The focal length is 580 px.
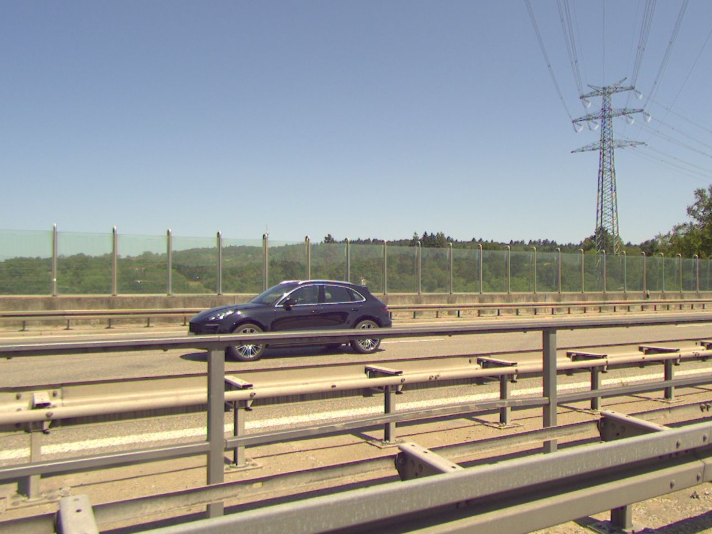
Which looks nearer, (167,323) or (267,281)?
(167,323)

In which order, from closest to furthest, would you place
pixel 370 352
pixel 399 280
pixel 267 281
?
pixel 370 352
pixel 399 280
pixel 267 281

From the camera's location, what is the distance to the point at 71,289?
69.6ft

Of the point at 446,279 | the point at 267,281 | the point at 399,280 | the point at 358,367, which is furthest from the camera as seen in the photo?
the point at 446,279

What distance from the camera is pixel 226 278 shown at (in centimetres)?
2394

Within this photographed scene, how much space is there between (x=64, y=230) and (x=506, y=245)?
2171 cm

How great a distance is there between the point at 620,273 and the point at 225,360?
31935 mm

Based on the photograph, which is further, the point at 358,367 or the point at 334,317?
the point at 334,317

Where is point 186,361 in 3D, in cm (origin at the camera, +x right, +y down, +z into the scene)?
(-321, 172, 1110)

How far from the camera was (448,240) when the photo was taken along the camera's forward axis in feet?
98.9

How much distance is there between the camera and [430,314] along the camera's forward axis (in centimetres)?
1422

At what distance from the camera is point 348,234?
88.4 feet

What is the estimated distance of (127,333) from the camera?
61.5 ft

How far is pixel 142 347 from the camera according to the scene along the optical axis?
13.9m

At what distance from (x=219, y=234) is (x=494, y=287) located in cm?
1512

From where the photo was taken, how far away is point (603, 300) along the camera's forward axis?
34012 millimetres

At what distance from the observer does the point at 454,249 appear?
30.3m

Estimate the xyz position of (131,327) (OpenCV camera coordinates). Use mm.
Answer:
(-7854, 2036, 20504)

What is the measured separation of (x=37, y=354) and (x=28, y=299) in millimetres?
9229

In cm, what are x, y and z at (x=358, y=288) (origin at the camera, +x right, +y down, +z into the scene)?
(8, 51, 1505)

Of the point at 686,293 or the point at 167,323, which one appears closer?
the point at 167,323

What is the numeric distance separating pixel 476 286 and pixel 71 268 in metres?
19.2

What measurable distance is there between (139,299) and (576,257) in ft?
82.6
